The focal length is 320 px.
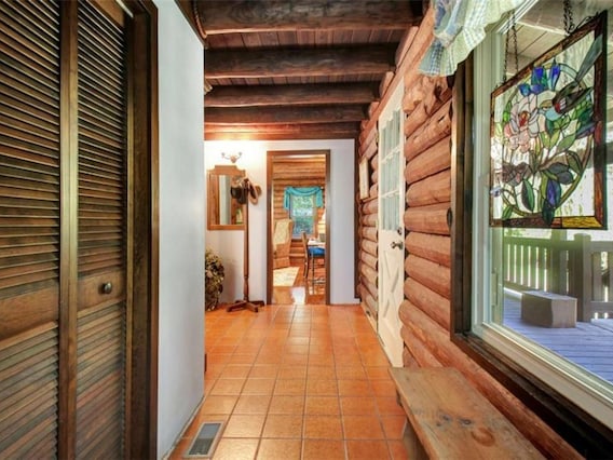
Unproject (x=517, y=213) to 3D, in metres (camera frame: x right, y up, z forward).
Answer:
(0.71, 0.06, 1.13)

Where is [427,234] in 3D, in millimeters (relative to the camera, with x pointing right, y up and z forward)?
(698, -28, 1912)

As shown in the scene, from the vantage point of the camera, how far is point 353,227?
178 inches

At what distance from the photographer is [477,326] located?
1415 millimetres

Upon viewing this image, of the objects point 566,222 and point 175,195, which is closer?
point 566,222

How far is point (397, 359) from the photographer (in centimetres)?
248

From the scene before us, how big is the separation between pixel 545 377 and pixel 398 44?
2.43 meters

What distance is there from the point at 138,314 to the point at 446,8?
174cm

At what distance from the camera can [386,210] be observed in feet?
9.83

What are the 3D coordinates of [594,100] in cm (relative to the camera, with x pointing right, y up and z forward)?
(70, 31, 82)

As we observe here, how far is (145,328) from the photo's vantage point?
1.37m

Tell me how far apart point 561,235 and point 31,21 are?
5.30 ft

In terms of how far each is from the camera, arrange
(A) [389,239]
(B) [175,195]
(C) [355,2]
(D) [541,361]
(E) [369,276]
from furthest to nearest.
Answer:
(E) [369,276] → (A) [389,239] → (C) [355,2] → (B) [175,195] → (D) [541,361]

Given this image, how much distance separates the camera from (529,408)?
983mm

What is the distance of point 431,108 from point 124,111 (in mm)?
1536

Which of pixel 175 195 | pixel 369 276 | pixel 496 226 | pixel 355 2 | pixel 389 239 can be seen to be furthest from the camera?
pixel 369 276

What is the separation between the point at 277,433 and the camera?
1.74 metres

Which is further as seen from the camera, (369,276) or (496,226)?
(369,276)

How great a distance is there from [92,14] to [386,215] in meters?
2.46

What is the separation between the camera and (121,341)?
4.33 feet

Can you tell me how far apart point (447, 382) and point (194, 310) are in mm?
1380

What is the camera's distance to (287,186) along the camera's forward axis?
9.11 meters
